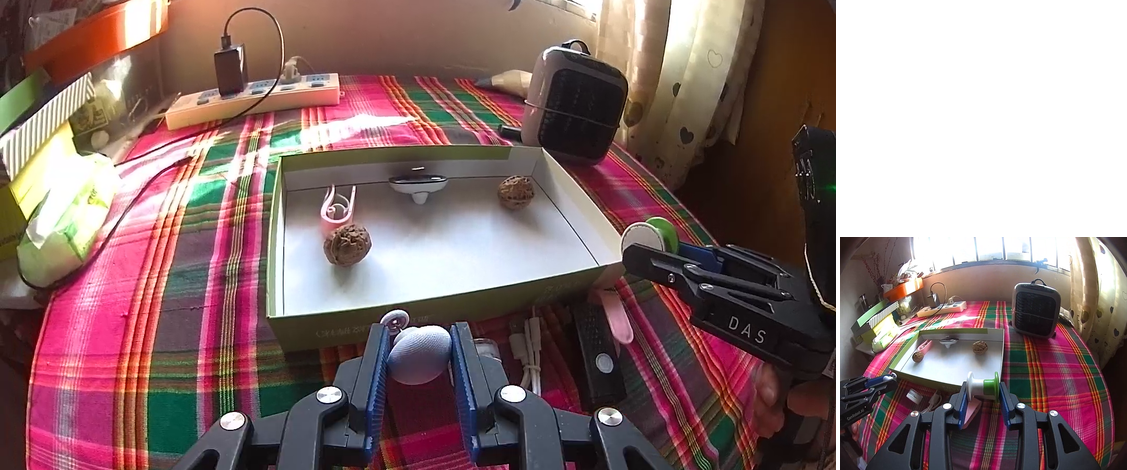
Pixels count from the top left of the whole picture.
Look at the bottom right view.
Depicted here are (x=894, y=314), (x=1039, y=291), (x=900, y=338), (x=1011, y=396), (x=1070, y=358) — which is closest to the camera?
(x=1011, y=396)

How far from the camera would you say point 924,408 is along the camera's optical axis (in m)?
0.157

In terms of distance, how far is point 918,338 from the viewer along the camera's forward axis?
0.277m

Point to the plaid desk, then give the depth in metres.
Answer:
(1055,371), 0.183 metres

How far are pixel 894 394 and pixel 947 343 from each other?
17.6 cm

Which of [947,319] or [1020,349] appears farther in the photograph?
[947,319]

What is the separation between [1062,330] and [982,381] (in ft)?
1.087

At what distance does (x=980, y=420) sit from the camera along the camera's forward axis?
0.142m

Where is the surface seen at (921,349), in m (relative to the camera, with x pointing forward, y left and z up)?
(0.254, 0.159, 0.020)

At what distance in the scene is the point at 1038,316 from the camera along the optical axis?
21.3 cm

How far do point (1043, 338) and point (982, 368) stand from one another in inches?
6.71

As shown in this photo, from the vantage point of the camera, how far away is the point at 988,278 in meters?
0.465

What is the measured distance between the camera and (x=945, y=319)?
0.377 m

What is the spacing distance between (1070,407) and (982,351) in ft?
0.655

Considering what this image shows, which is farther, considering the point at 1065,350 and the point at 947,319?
the point at 947,319

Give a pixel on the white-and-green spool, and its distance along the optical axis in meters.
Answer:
[983, 387], 0.104 meters

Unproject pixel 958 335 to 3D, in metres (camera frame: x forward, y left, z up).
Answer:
(0.268, 0.060, 0.054)

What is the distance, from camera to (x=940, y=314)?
1.455 feet

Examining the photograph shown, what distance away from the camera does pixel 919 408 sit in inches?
6.19
